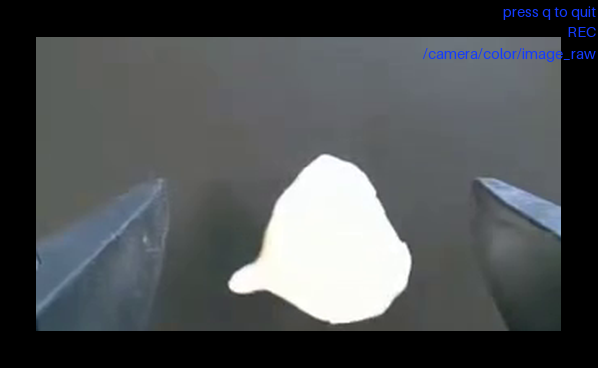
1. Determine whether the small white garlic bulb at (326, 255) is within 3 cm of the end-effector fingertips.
yes
